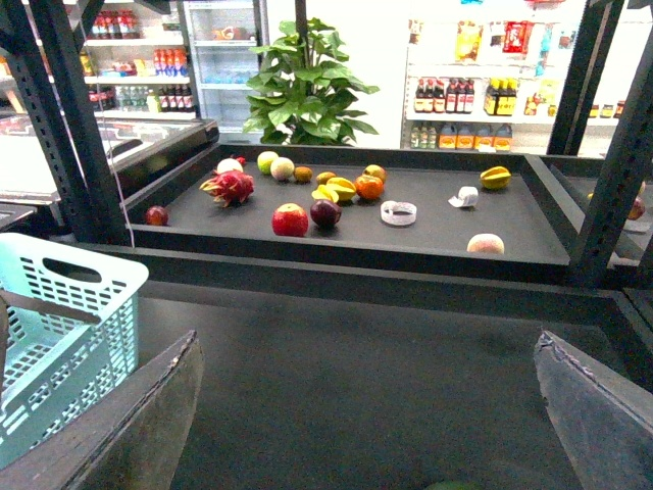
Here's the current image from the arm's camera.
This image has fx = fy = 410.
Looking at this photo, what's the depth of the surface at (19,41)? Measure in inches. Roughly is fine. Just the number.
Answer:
29
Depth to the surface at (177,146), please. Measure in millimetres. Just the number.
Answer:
1468
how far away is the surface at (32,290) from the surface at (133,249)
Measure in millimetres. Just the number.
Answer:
268
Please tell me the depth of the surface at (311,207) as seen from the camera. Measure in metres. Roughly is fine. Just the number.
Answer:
1.15
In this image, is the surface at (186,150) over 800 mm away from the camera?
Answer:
Yep
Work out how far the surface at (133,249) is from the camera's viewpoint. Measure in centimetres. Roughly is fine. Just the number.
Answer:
92
